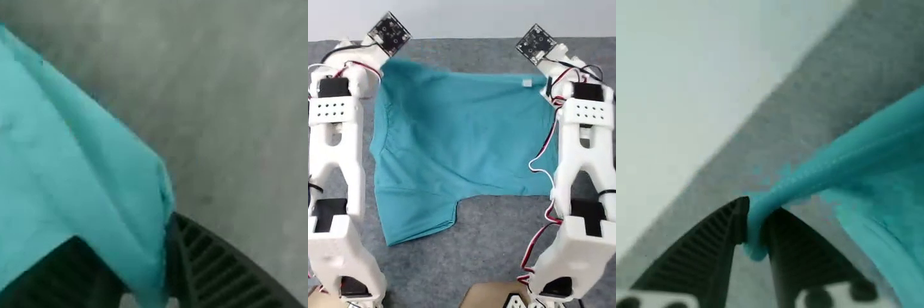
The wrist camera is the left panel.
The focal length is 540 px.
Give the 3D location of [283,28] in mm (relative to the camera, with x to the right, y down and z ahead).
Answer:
(76, -74, 309)

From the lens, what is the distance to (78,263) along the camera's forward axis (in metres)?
0.108

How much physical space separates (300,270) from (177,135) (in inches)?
4.51

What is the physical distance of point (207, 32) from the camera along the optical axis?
0.917ft

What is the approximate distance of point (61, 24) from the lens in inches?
9.40

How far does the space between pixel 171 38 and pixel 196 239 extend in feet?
0.553

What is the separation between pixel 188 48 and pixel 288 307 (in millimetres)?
197

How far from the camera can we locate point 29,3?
23.2 cm

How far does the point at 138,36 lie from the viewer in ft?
0.847

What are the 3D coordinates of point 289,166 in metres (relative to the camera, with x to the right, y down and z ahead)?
(0.079, 0.007, 0.309)

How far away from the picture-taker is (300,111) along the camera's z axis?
315mm

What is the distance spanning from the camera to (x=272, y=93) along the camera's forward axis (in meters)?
0.303

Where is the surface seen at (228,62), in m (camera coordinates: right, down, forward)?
(0.040, -0.049, 0.286)

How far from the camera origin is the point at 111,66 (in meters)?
0.251

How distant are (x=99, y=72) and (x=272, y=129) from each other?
11.1 centimetres

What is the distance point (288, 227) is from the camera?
1.009 feet

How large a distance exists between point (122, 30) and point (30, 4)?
4.4 cm
